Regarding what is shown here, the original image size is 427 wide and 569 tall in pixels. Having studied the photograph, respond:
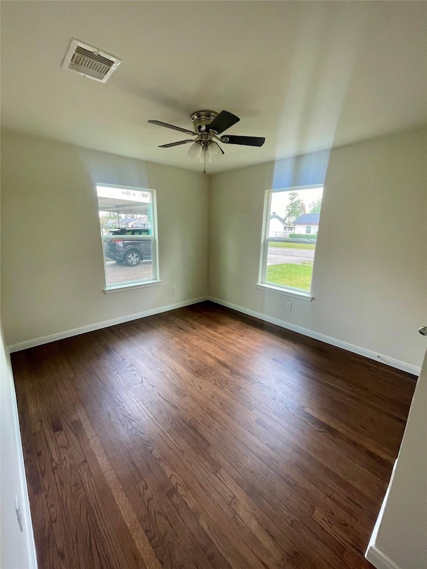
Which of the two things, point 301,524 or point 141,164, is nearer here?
point 301,524

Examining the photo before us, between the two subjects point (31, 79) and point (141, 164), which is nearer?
point (31, 79)

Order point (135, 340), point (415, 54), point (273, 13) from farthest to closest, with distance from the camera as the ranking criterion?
1. point (135, 340)
2. point (415, 54)
3. point (273, 13)

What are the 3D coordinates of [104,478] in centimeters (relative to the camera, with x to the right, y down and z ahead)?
(-68, 121, 147)

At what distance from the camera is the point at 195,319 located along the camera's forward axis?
3.93 m

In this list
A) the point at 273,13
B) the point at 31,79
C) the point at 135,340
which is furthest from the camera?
the point at 135,340

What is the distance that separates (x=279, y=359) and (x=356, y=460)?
1.25 metres

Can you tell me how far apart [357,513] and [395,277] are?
2157 mm

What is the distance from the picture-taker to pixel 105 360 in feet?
8.99

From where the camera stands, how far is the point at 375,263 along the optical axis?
2.65 m

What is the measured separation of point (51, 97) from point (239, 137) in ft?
4.83

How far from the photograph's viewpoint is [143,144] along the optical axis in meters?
2.80

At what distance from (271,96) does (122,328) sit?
10.8 feet

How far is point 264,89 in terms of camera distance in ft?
5.43

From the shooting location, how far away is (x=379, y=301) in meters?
2.67

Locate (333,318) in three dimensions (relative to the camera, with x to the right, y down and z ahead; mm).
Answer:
(1580, 449, 3100)

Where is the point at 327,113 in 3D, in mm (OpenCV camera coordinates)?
(959, -1440, 1979)

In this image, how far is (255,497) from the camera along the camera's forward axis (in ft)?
4.52

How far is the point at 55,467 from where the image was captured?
152 centimetres

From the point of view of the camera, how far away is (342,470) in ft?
5.04

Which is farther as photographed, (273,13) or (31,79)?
(31,79)

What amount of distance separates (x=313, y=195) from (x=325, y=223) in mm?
465

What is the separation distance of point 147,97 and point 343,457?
298 cm
